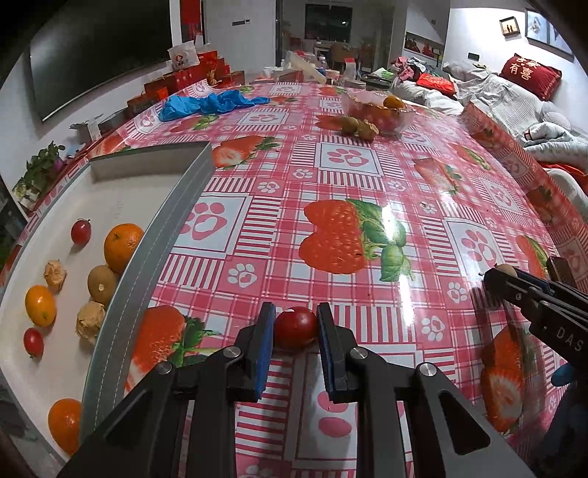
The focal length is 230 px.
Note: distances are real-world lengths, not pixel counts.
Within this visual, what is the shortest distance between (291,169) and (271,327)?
0.17m

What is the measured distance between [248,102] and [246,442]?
50.3 centimetres

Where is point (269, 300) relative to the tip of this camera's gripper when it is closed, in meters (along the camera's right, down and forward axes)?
(-0.016, -0.005, 0.005)

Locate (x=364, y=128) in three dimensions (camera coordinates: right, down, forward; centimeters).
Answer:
(9.2, -16.7, 26.6)

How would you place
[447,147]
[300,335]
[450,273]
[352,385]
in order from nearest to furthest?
1. [352,385]
2. [300,335]
3. [450,273]
4. [447,147]

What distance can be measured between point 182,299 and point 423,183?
0.861 feet

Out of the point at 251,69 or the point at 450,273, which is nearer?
the point at 450,273

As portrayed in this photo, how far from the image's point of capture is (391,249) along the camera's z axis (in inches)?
6.36

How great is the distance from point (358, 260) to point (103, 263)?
0.675 feet

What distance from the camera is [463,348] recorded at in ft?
0.36

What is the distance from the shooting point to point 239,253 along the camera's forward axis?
0.16 meters

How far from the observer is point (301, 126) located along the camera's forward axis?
302 millimetres

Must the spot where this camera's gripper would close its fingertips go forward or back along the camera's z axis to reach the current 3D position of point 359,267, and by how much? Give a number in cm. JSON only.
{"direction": "forward", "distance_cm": 2.1}

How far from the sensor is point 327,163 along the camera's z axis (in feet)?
0.77

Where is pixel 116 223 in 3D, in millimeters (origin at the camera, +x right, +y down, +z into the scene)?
(-174, -27, 168)

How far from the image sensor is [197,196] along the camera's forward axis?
190mm

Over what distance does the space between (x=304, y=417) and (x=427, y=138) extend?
433mm

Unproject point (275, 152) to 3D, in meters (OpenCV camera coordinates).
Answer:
(-0.024, -0.117, 0.247)

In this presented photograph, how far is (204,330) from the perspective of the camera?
0.12m

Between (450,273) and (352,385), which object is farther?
(450,273)

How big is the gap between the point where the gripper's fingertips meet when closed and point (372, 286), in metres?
0.05

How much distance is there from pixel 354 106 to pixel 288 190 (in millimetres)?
199

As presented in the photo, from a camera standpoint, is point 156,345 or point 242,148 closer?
point 156,345

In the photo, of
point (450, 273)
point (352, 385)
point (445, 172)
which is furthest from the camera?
point (445, 172)

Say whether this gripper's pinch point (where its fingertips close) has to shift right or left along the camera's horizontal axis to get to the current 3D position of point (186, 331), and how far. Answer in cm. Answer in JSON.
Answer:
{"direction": "left", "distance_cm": 6.6}

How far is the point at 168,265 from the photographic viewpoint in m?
0.15

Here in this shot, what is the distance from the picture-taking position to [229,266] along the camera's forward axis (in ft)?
0.49
